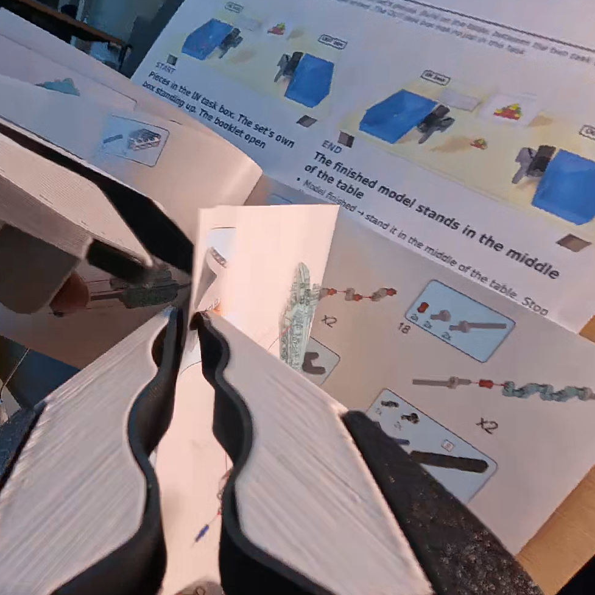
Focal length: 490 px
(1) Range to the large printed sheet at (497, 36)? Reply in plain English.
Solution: The large printed sheet at (497, 36) lies at roughly 26.8cm from the camera.
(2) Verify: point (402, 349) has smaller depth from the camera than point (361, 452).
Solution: no
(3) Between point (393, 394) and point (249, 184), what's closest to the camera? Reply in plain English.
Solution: In this photo, of point (393, 394) and point (249, 184), the one closer to the camera is point (393, 394).
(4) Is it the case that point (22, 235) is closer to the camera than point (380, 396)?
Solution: yes
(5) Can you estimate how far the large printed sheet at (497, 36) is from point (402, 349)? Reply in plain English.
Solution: Point (402, 349) and the large printed sheet at (497, 36) sit about 15.4cm from each other.
